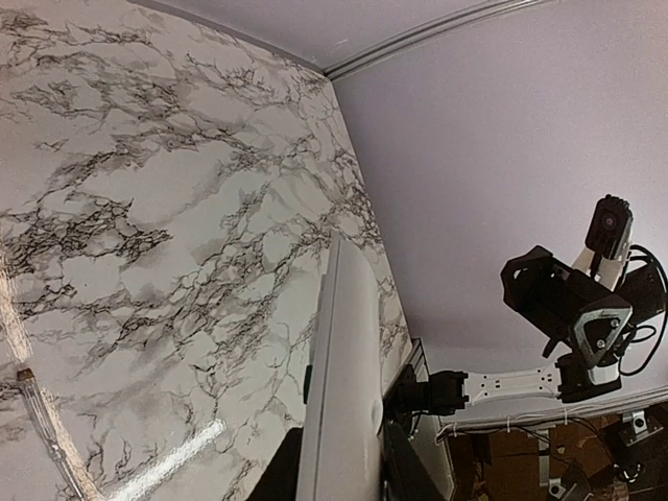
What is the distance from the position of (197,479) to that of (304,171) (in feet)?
1.611

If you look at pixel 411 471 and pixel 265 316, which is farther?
pixel 265 316

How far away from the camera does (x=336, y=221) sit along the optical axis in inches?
25.89

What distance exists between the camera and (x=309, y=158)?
622 mm

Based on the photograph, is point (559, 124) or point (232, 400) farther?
point (559, 124)

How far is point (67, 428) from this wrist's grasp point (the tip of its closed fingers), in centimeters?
25.1

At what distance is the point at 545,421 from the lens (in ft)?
2.471

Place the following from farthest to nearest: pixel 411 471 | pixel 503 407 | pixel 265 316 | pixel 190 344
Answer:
pixel 503 407 > pixel 265 316 > pixel 190 344 > pixel 411 471

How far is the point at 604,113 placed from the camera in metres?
0.575

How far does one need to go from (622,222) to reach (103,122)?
19.57 inches

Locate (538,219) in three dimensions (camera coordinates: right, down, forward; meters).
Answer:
(0.437, -0.084, 0.695)

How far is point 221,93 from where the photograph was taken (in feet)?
1.465

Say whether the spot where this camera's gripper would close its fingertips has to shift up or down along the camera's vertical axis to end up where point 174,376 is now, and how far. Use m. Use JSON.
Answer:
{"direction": "down", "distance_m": 0.061}

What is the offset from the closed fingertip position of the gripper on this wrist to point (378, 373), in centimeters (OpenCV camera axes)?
(1.0, -2.0, 0.6)

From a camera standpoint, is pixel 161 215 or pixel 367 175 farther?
pixel 367 175

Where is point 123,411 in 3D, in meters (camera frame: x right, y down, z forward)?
(-0.187, 0.132, 0.244)

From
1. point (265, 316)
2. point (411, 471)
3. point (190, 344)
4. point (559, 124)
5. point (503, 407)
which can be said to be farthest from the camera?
point (503, 407)

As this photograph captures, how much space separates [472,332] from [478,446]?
5.936 ft

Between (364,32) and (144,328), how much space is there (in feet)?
2.343

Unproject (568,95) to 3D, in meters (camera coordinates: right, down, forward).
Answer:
(0.499, -0.356, 0.606)

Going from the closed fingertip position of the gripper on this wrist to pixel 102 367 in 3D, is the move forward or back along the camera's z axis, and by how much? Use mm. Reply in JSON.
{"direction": "forward", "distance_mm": 147}

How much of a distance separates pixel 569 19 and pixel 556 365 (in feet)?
2.483

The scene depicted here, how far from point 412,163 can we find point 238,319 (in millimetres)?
578

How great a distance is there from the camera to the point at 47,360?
199 millimetres

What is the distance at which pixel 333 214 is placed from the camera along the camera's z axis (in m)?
0.653

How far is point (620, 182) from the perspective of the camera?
590 mm

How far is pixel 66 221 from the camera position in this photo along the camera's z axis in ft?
0.779
